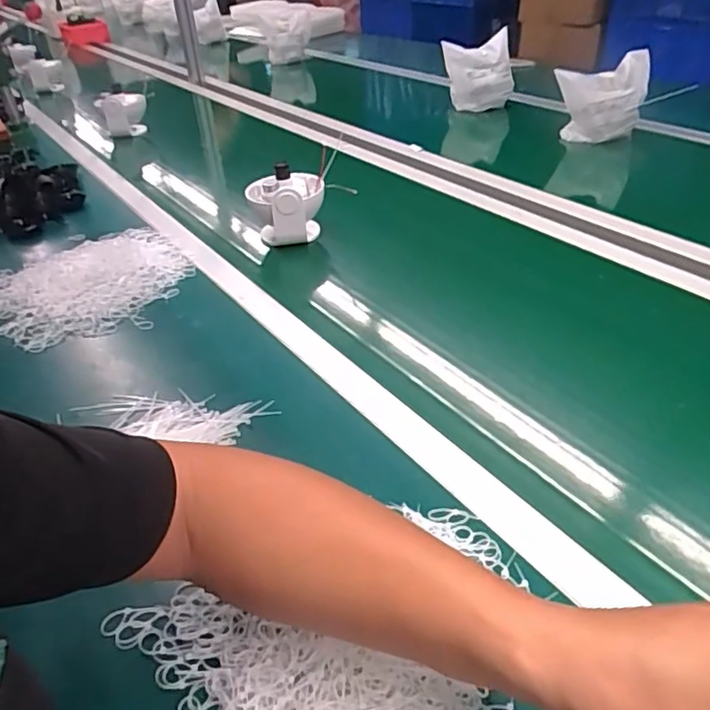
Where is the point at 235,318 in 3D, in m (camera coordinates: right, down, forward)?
(-0.149, -0.046, 0.744)

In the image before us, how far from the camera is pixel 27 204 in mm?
1009

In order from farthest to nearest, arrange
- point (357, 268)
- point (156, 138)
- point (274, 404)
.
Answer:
point (156, 138)
point (357, 268)
point (274, 404)

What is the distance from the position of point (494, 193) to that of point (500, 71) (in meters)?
0.452

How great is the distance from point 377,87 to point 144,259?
1.422 m

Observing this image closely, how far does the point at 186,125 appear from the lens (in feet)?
4.326

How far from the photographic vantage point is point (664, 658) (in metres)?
0.248

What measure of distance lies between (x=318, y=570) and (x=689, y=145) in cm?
115.7

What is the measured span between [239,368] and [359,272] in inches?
11.01

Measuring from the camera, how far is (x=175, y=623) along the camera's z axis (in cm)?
43.1

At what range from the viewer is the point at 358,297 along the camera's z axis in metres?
0.857

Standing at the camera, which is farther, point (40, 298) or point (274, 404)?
point (40, 298)

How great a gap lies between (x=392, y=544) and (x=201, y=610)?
194 mm

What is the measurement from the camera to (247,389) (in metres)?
0.631

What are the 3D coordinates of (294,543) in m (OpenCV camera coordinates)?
(-0.033, 0.101, 0.327)

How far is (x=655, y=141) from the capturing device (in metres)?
1.186

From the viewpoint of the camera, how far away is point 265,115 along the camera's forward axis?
4.895ft

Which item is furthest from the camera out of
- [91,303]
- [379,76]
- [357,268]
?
[379,76]

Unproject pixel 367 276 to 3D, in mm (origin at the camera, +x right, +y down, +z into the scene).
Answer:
(18, -115, 865)

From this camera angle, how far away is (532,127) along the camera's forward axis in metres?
1.394

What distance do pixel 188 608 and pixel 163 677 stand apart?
1.82 inches

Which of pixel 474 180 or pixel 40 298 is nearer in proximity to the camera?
pixel 40 298

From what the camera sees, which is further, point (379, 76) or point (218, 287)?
point (379, 76)
